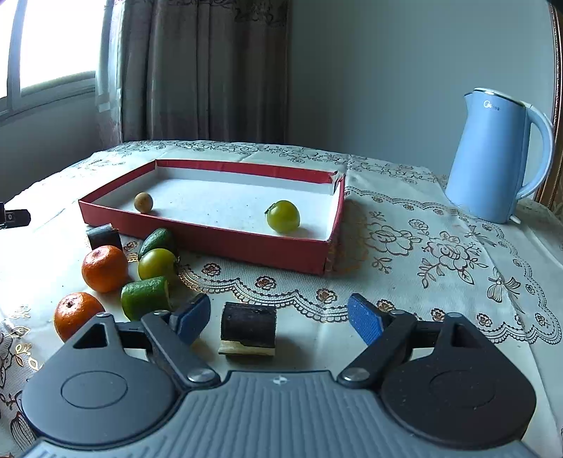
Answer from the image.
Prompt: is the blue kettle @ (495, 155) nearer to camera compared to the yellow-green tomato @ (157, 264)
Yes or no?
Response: No.

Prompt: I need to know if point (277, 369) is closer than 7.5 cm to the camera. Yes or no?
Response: No.

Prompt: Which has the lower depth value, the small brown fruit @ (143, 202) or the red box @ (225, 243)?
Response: The red box.

